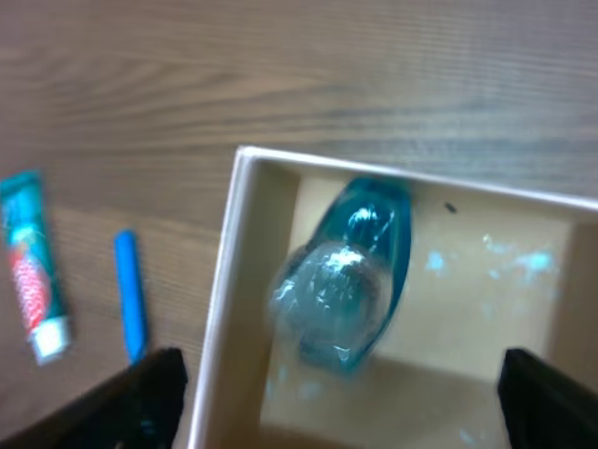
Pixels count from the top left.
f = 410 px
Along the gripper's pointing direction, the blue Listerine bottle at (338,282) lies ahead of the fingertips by 7.8 centimetres.
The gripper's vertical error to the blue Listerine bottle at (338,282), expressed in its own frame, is 2.6 centimetres down.
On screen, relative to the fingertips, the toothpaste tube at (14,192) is higher.
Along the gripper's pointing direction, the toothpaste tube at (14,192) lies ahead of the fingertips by 22.7 centimetres.
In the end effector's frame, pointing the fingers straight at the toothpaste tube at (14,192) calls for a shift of 25.9 centimetres left and 4.0 centimetres down.
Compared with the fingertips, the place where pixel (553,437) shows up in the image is lower.
